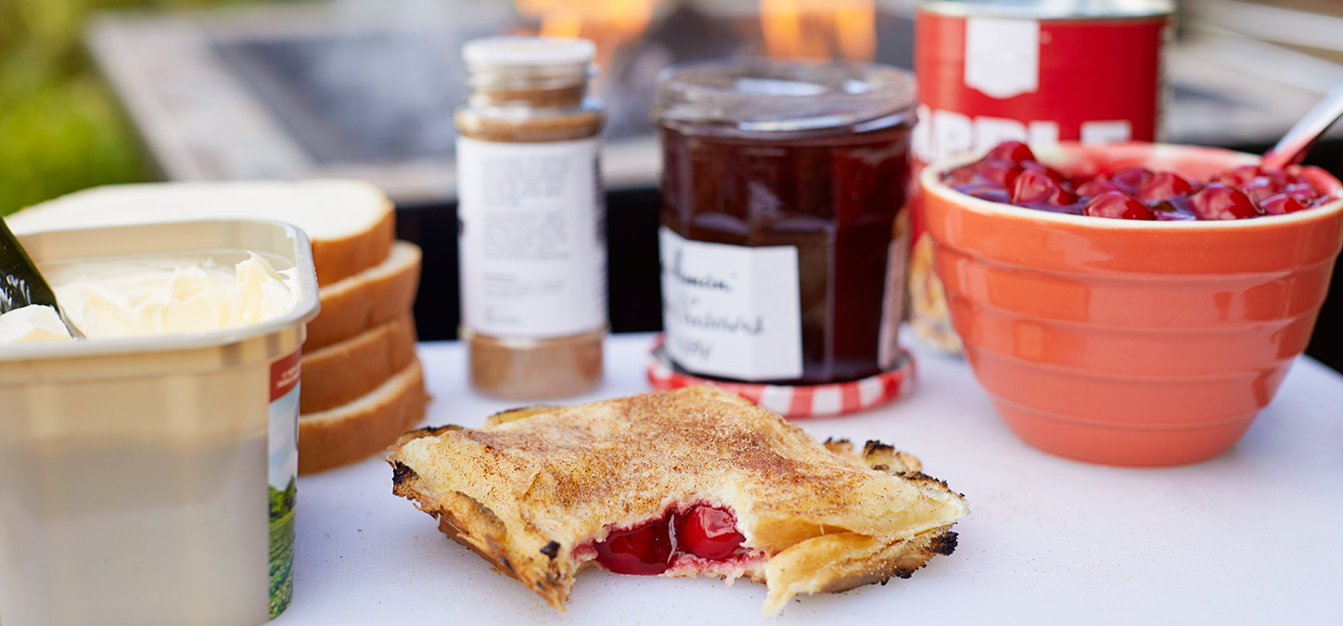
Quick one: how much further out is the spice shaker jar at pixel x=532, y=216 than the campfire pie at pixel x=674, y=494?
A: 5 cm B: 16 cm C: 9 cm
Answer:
C: 9 cm
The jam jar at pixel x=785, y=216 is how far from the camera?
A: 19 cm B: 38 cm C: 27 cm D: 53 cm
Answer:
D: 53 cm
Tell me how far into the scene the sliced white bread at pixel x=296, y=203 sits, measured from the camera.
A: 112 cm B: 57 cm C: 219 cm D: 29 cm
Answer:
B: 57 cm
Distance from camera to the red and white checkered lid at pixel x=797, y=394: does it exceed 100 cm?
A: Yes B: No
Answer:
B: No
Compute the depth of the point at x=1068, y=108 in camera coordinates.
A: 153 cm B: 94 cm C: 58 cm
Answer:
C: 58 cm
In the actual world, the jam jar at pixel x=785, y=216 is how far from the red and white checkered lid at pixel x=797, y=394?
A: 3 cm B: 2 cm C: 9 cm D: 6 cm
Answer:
D: 6 cm
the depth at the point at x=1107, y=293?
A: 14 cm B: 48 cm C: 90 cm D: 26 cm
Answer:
B: 48 cm
